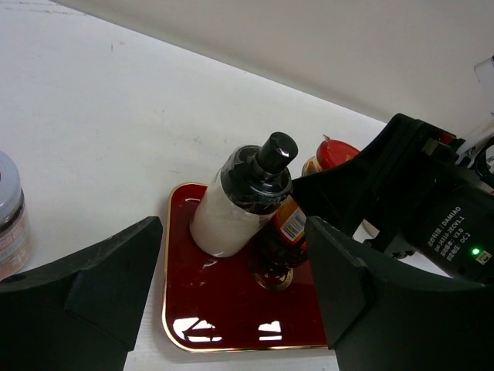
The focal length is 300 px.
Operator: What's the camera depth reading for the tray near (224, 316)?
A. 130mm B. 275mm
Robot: B.
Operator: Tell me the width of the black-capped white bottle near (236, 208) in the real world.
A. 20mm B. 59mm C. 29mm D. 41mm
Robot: B.
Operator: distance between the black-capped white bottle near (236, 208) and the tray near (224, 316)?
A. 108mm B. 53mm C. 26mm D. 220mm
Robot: A.
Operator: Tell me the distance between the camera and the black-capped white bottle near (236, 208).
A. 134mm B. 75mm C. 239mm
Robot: C.
